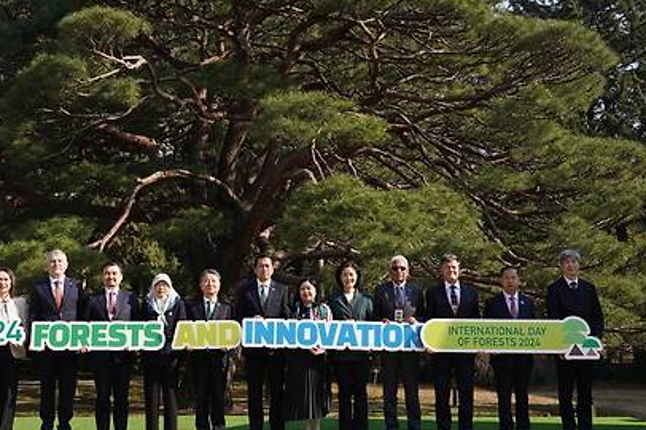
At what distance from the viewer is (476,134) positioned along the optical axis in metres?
14.0

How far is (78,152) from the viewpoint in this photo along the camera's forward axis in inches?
580

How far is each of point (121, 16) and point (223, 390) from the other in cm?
598

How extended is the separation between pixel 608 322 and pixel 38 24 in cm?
945

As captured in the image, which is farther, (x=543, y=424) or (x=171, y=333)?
(x=543, y=424)

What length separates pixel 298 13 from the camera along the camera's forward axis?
13781 mm

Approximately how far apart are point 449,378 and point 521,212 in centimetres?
659

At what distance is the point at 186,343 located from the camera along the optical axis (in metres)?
7.58

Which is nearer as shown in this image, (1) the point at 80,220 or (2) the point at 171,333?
(2) the point at 171,333

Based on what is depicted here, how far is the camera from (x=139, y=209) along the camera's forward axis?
598 inches

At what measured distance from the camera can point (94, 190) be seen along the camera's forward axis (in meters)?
14.4

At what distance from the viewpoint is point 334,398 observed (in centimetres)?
1397

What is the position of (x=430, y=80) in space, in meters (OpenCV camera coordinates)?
(1.61, -2.02, 14.65)

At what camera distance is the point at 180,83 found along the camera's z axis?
585 inches

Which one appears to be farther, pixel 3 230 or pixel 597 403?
pixel 597 403

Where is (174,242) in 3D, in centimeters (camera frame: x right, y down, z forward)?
(-217, 41, 1407)

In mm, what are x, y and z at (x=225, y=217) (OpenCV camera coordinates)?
(-1445, 36, 14300)

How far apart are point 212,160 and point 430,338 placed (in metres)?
9.09

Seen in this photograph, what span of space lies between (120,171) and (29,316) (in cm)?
656

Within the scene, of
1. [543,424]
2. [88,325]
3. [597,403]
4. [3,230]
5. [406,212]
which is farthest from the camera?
[597,403]

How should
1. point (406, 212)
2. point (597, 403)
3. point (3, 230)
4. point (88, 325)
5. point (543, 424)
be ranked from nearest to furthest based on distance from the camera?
point (88, 325) → point (543, 424) → point (406, 212) → point (3, 230) → point (597, 403)

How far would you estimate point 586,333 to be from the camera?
26.1 feet

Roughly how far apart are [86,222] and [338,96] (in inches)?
156
